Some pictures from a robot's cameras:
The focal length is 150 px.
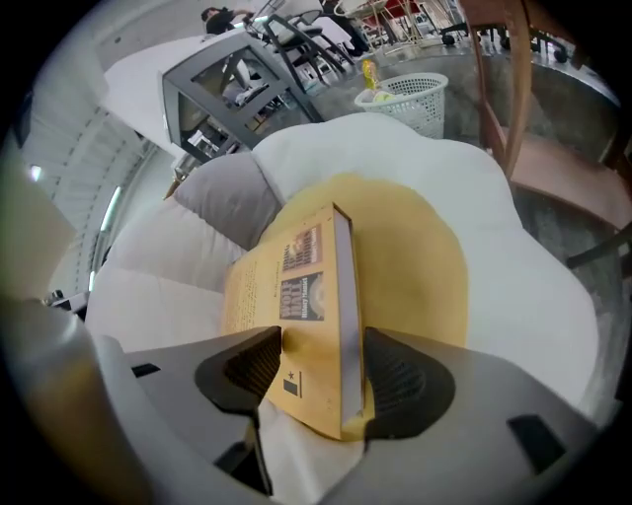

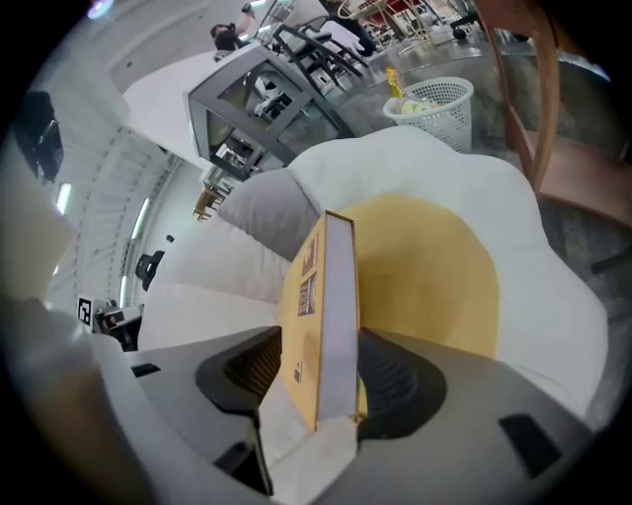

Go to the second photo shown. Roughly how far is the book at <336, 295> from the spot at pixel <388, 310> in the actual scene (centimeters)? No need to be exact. 13 cm
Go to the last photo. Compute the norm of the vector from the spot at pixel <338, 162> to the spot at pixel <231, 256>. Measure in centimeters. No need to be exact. 34 cm
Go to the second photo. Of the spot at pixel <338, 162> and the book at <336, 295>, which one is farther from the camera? the spot at pixel <338, 162>
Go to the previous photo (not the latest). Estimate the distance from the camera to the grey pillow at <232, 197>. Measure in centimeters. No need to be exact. 32 cm
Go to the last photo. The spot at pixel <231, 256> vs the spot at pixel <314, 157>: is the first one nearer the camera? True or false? true
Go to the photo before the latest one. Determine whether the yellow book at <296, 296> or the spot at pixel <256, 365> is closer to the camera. the spot at pixel <256, 365>
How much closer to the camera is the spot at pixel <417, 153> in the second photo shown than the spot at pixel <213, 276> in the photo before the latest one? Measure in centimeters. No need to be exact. 6 cm
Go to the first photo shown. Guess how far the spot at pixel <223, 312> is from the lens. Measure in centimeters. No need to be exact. 22 cm
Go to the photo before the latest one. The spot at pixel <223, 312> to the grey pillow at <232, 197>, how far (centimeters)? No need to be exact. 26 cm
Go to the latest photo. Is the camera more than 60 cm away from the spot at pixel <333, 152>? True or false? false
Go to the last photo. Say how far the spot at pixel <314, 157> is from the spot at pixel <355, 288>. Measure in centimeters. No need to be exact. 41 cm
